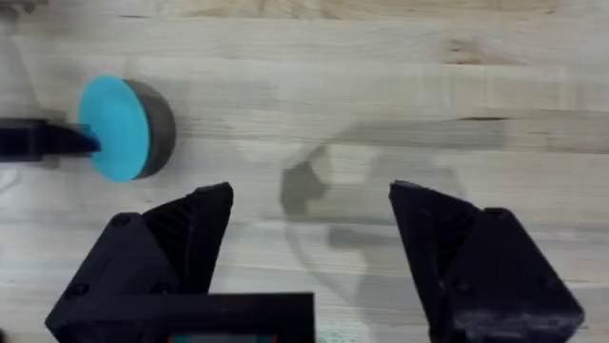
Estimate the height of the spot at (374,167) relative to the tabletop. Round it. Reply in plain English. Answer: Its height is 0 centimetres.
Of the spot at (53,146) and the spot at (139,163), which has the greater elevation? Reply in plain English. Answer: It's the spot at (53,146).
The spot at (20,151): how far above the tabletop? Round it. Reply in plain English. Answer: Its height is 9 centimetres.
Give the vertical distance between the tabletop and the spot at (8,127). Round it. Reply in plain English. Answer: It's 9 centimetres up.
